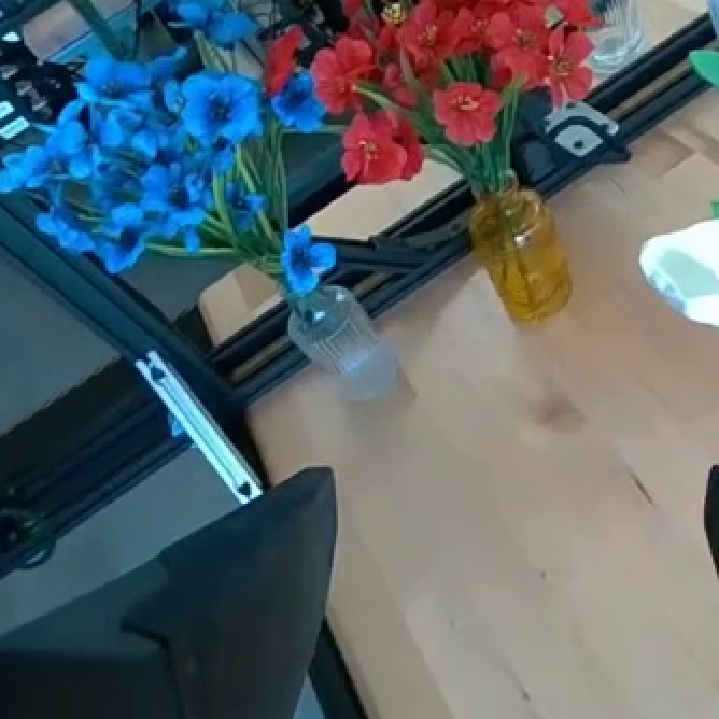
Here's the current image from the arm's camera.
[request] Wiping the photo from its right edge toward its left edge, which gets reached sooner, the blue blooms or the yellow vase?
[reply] The yellow vase
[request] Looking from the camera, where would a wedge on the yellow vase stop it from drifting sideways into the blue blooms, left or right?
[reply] Left
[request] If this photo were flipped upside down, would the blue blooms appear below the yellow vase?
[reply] Yes
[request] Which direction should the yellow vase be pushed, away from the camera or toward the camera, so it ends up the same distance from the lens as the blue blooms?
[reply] Toward the camera
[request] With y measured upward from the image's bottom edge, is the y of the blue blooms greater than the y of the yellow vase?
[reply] Yes
